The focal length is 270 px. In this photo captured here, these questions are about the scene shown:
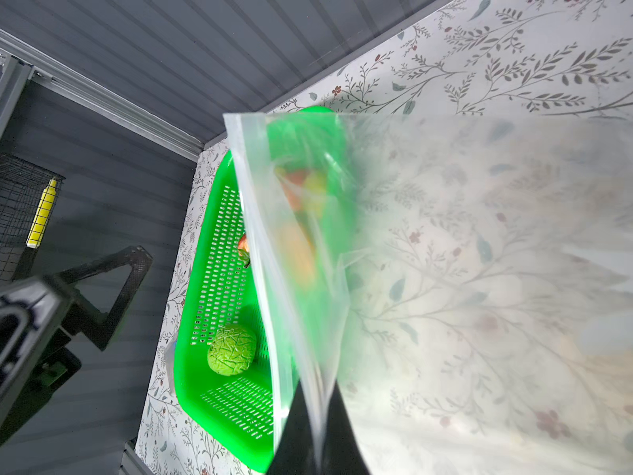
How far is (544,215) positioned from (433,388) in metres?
0.182

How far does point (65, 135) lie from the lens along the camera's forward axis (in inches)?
23.59

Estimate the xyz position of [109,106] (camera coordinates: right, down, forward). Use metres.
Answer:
(-0.506, -0.301, 0.649)

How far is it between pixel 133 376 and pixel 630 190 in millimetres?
895

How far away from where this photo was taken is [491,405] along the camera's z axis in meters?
0.231

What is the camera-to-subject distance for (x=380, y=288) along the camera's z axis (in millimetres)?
321

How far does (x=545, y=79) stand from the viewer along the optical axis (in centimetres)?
25.9

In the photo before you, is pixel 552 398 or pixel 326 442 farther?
pixel 552 398

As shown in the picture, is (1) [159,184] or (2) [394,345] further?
(1) [159,184]

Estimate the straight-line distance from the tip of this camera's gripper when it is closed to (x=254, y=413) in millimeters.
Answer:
287

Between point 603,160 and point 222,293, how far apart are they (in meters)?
0.478

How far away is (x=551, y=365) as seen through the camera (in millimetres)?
212

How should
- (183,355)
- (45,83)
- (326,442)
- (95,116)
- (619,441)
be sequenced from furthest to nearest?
(95,116) > (45,83) > (183,355) > (619,441) > (326,442)

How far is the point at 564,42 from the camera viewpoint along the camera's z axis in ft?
0.839

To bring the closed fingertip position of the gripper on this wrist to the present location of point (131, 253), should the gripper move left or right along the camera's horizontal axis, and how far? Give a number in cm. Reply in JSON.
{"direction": "left", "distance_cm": 13.9}

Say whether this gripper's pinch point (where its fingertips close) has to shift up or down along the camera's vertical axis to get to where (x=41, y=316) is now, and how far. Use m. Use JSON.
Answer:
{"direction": "up", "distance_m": 0.018}

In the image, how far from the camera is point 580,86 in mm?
240

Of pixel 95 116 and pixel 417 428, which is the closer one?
pixel 417 428

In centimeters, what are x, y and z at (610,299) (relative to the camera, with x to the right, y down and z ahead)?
(22.2, 4.4, 20.0)

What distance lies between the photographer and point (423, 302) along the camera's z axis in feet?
0.936

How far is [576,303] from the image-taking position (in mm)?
211

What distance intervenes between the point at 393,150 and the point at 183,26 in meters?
0.436

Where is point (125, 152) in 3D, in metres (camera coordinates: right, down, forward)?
(-0.490, -0.205, 0.684)

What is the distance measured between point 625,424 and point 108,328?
37.6 cm

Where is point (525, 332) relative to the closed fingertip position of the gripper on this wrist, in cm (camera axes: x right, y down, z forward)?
(17.8, 2.7, 13.1)

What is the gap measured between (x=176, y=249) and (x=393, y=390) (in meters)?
0.680

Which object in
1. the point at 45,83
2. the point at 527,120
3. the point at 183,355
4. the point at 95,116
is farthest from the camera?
the point at 95,116
